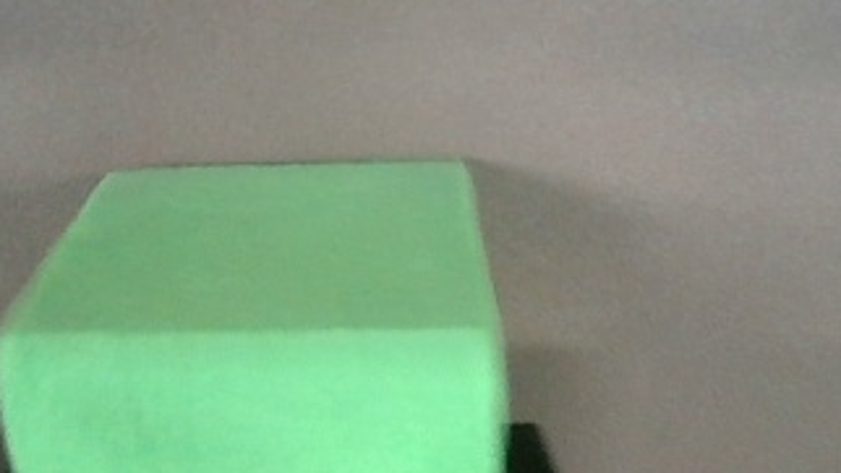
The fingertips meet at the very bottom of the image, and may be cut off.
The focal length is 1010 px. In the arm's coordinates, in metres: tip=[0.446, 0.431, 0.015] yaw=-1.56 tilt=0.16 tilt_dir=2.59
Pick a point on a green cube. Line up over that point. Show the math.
Green cube: pixel (259, 377)
Spot straight below the gripper: (290, 461)
Error right in the picture ≈ 0.002 m
Error up in the picture ≈ 0.036 m
Picture right, in the arm's axes = (cos(yaw), sin(yaw)) = (cos(-1.56), sin(-1.56)) = (0.011, -1.000)
Picture up, in the arm's axes = (-sin(yaw), cos(yaw)) = (1.000, 0.011)
Move = error right * picture right + error up * picture up = 0.002 * (0.011, -1.000) + 0.036 * (1.000, 0.011) = (0.036, -0.002) m
Goal = tip + move = (0.446, 0.431) + (0.036, -0.002) = (0.482, 0.429) m
Distance to move = sqrt(0.036^2 + (-0.002)^2) = 0.036 m
Lined up to begin with (within 0.02 m)? 0.036 >= 0.02, so no
